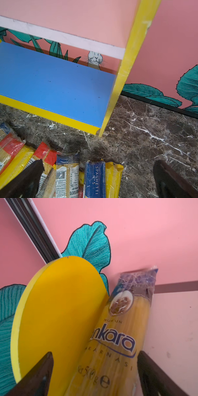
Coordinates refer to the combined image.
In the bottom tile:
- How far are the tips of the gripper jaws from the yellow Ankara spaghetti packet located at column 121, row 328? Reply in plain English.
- Estimated at 6.6 centimeters.
